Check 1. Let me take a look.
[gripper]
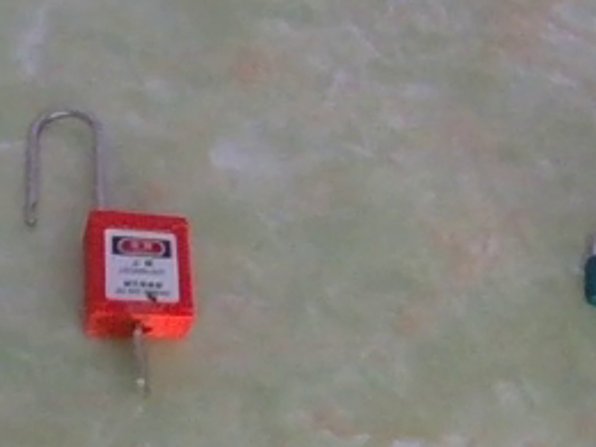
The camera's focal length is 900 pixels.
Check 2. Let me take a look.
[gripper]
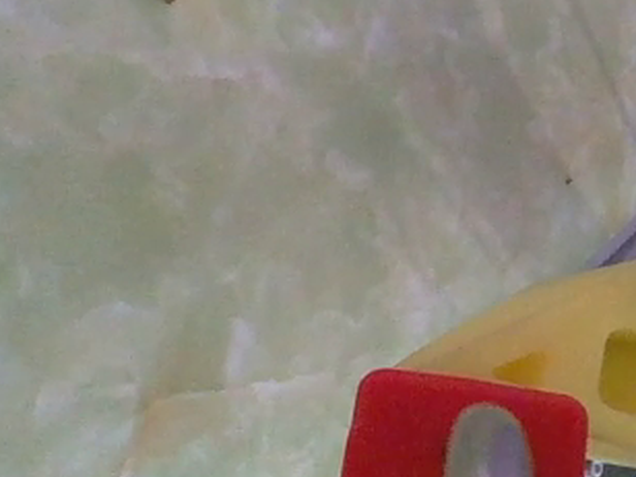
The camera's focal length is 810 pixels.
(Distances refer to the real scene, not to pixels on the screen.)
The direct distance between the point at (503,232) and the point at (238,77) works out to 6.4 in.
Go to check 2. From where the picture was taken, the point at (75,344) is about 10.6 in away.
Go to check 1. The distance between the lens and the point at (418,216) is 16.9 in.
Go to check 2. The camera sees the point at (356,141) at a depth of 13.7 in.
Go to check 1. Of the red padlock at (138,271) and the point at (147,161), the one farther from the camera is the point at (147,161).
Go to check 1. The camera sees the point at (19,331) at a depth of 13.2 in.
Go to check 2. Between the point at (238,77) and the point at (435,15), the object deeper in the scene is the point at (435,15).
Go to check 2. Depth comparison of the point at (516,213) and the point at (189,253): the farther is the point at (516,213).
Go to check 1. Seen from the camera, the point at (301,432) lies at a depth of 13.8 in.
